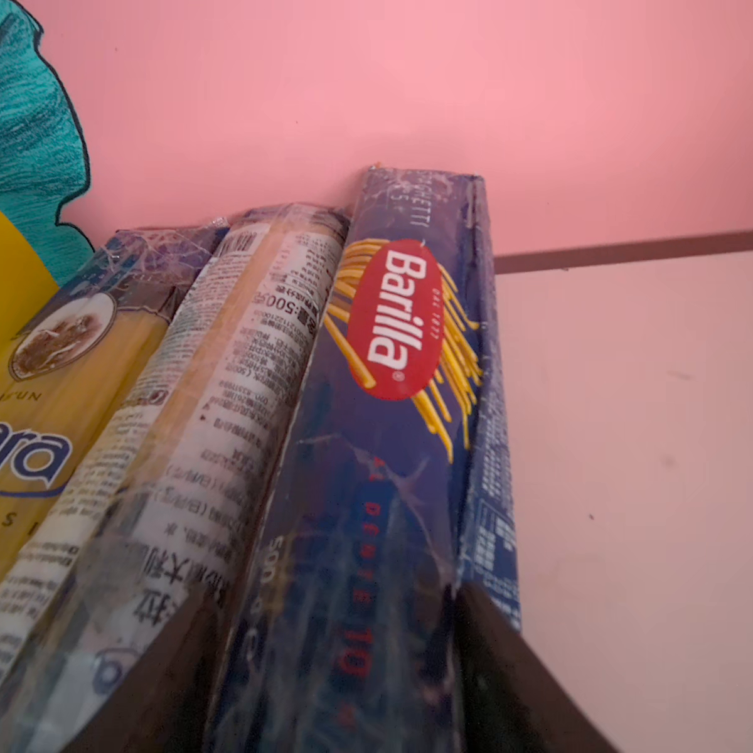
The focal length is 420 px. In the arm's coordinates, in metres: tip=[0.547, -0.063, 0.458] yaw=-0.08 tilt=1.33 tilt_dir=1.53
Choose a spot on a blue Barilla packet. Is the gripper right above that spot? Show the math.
Blue Barilla packet: at (388, 506)
Going straight down, the gripper lands at: (334, 604)
Error right in the picture ~ 0.015 m
Error up in the picture ~ 0.015 m
Picture right, in the arm's axes = (cos(yaw), sin(yaw)) = (cos(-0.08), sin(-0.08)) = (0.997, -0.080)
Picture up, in the arm's axes = (-sin(yaw), cos(yaw)) = (0.080, 0.997)
Move = error right * picture right + error up * picture up = 0.015 * (0.997, -0.080) + 0.015 * (0.080, 0.997) = (0.016, 0.014) m
Goal = tip + move = (0.547, -0.063) + (0.016, 0.014) = (0.563, -0.049) m
Distance to move = sqrt(0.016**2 + 0.014**2) = 0.021 m
Lined up (within 0.02 m)? 0.021 >= 0.02, so no
